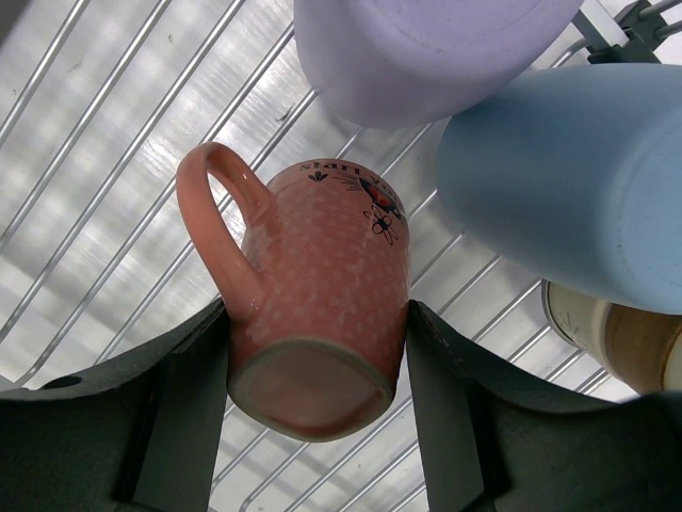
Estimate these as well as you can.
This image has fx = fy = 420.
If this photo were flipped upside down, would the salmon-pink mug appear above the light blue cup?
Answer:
yes
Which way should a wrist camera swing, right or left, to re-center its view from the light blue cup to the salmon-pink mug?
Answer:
left
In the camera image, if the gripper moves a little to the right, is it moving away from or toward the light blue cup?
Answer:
toward
